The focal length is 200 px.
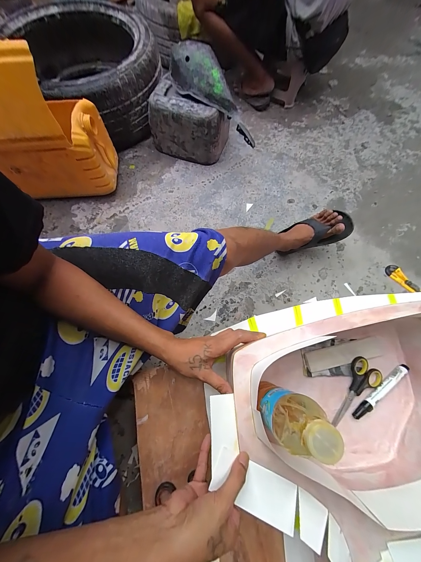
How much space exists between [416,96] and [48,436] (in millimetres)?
2091

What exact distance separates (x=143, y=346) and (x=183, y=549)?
228 millimetres

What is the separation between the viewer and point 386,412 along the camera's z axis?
373 millimetres

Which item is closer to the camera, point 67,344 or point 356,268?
point 67,344

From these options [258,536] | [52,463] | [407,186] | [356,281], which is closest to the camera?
[52,463]

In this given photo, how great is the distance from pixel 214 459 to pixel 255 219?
791mm

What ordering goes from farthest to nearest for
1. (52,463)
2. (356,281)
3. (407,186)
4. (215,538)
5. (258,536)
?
(407,186) > (356,281) > (258,536) > (52,463) > (215,538)

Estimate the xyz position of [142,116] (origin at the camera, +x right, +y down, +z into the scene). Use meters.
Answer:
(-0.295, -0.717, 0.896)

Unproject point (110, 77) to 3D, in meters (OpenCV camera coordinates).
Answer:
(-0.369, -0.752, 0.759)

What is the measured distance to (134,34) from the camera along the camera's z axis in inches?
34.01

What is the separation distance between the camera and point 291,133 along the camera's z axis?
102.5 cm

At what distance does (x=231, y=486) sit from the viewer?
0.817 ft

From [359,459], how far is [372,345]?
198mm

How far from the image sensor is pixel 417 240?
0.846 meters

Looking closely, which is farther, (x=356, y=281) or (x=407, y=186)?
(x=407, y=186)

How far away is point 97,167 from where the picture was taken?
2.401 feet

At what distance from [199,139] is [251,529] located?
3.735 ft

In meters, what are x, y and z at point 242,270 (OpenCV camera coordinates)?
(0.120, -0.038, 0.777)

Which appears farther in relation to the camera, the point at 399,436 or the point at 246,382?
the point at 399,436

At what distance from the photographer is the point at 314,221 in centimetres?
68.8

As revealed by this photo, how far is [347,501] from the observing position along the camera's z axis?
0.276 meters

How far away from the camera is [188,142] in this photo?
86.6 centimetres

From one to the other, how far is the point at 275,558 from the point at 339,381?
318mm
